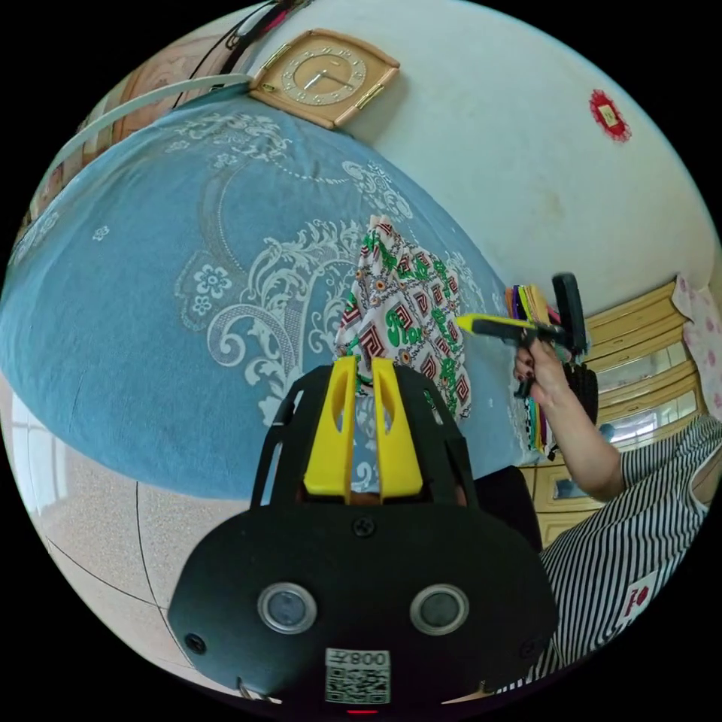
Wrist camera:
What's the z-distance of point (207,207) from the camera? Its depth is about 8.9 in.
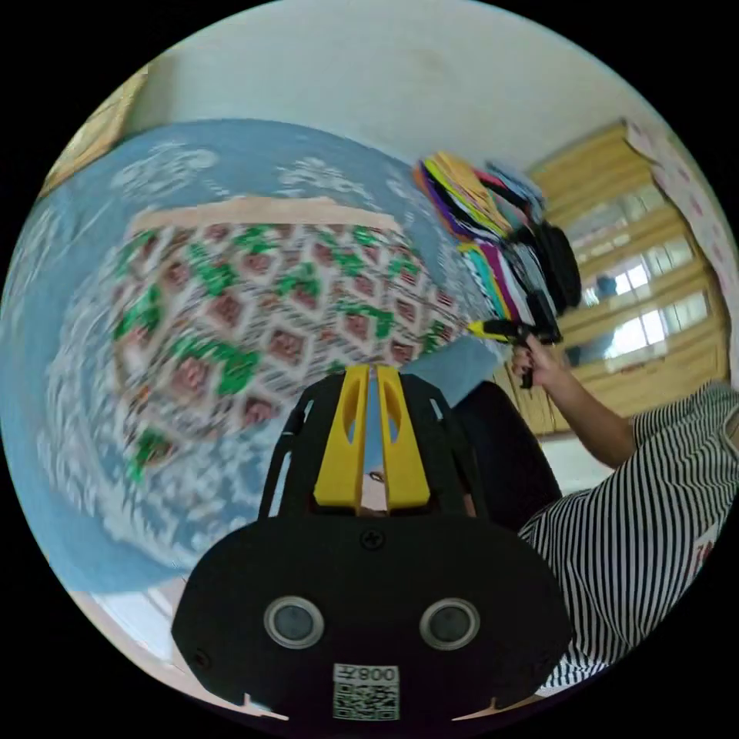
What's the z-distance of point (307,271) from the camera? Its depth is about 13.5 in.
